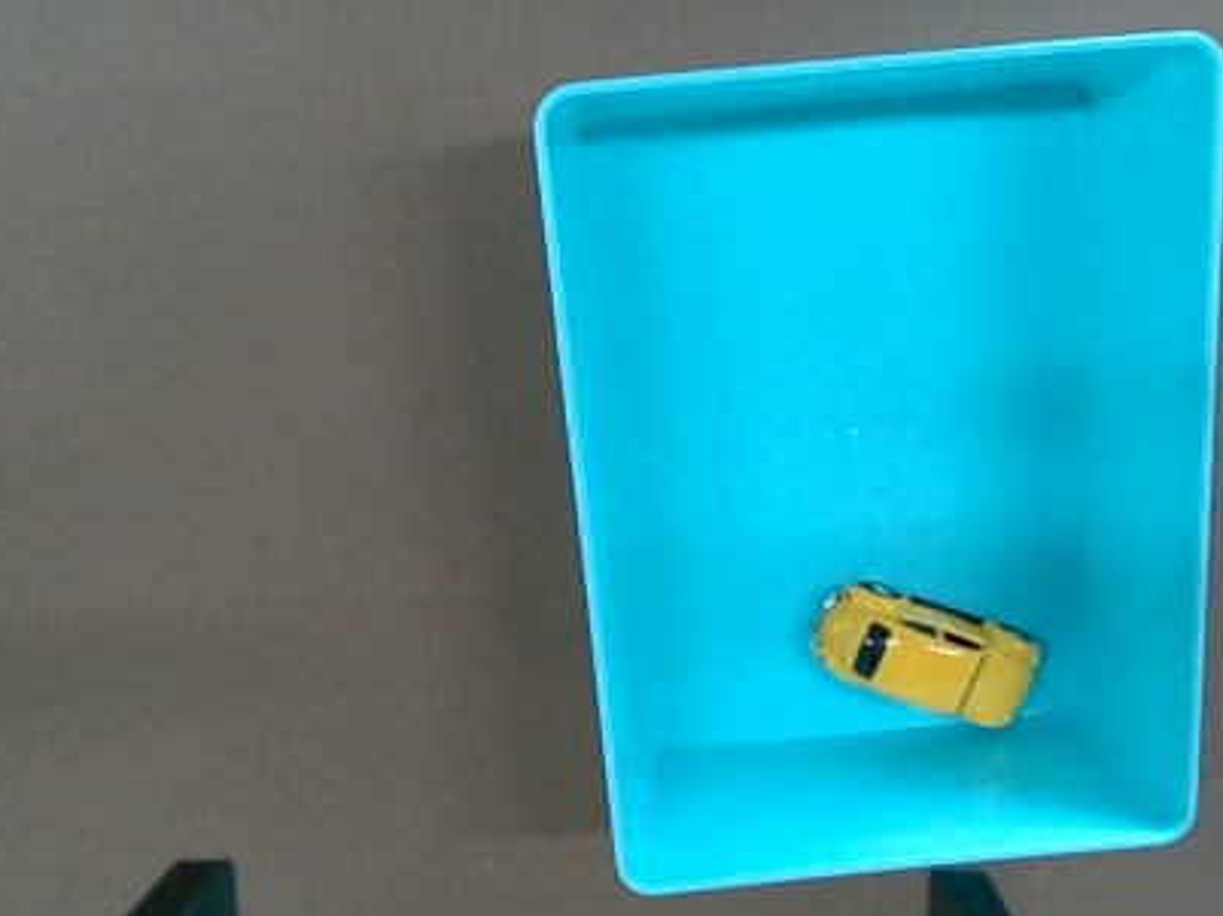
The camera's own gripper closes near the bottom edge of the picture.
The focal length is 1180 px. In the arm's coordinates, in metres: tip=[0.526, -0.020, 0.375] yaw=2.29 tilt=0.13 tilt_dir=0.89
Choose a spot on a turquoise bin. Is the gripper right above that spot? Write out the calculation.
Turquoise bin: pixel (889, 302)
Where the gripper would land: (618, 398)
Error right in the image ~ 0.121 m
Error up in the image ~ 0.041 m
Image right, in the arm's axes = (cos(yaw), sin(yaw)) = (cos(2.29), sin(2.29)) = (-0.659, 0.752)
Image up, in the arm's axes = (-sin(yaw), cos(yaw)) = (-0.752, -0.659)
Move = error right * image right + error up * image up = 0.121 * (-0.659, 0.752) + 0.041 * (-0.752, -0.659) = (-0.111, 0.064) m
New position = tip + move = (0.526, -0.020) + (-0.111, 0.064) = (0.415, 0.044) m
Distance to move = sqrt((-0.111)**2 + 0.064**2) = 0.128 m
Lined up (within 0.02 m)? 0.128 >= 0.02, so no
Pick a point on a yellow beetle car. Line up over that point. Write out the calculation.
Yellow beetle car: pixel (938, 658)
Where the gripper would land: (618, 398)
Error right in the image ~ 0.142 m
Error up in the image ~ -0.116 m
Image right, in the arm's axes = (cos(yaw), sin(yaw)) = (cos(2.29), sin(2.29)) = (-0.659, 0.752)
Image up, in the arm's axes = (-sin(yaw), cos(yaw)) = (-0.752, -0.659)
Move = error right * image right + error up * image up = 0.142 * (-0.659, 0.752) + (-0.116) * (-0.752, -0.659) = (-0.006, 0.183) m
New position = tip + move = (0.526, -0.020) + (-0.006, 0.183) = (0.520, 0.163) m
Distance to move = sqrt((-0.006)**2 + 0.183**2) = 0.183 m
Lined up to begin with (within 0.02 m)? 0.183 >= 0.02, so no
